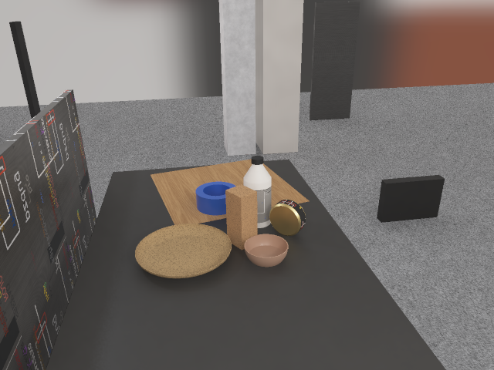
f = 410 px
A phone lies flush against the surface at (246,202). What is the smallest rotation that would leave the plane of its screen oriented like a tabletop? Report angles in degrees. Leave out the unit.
90
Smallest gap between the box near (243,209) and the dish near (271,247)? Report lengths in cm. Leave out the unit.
0.8
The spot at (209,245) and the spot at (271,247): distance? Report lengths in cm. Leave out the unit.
14.4
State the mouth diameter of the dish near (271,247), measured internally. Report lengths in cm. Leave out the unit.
9.3
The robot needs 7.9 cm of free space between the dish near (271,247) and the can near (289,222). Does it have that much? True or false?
False
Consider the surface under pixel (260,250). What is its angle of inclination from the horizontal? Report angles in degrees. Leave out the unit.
0
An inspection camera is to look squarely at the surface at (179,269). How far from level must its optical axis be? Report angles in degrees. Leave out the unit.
90
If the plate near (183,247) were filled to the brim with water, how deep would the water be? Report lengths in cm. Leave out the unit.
1.9
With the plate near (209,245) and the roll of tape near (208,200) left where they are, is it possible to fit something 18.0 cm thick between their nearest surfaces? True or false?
False
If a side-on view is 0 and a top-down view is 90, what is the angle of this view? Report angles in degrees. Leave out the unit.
24
